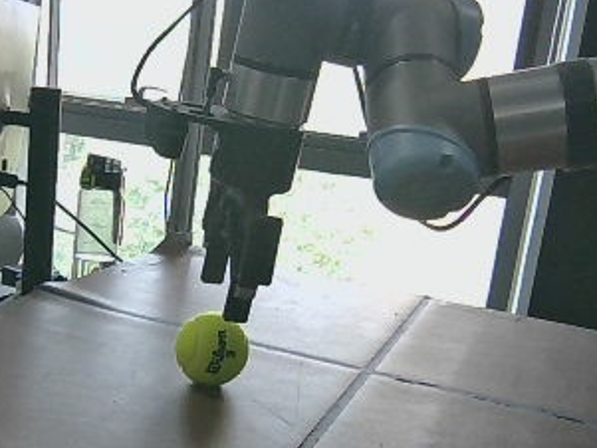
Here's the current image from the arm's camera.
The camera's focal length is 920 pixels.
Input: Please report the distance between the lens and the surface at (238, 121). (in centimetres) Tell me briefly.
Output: Roughly 74.0 cm from the viewpoint.
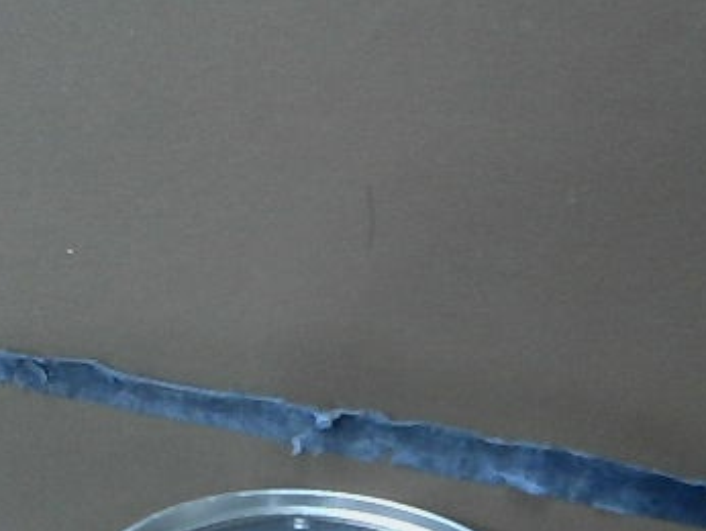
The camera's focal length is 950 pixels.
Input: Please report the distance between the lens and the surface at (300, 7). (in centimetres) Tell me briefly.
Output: Roughly 17.2 cm from the viewpoint.
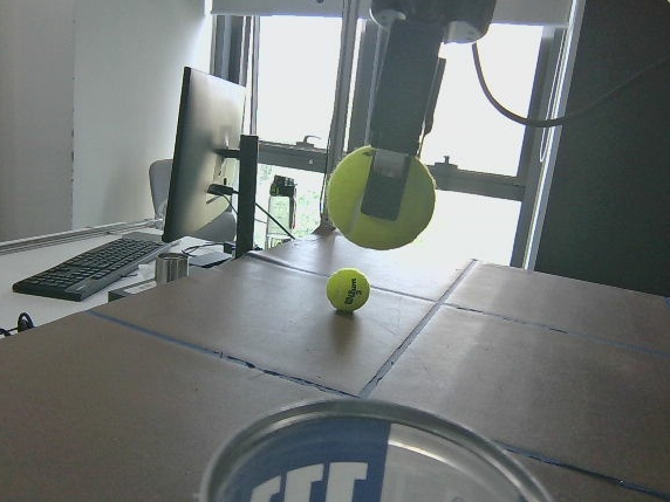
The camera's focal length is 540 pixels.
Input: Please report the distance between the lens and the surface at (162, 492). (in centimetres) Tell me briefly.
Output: Roughly 41.3 cm from the viewpoint.
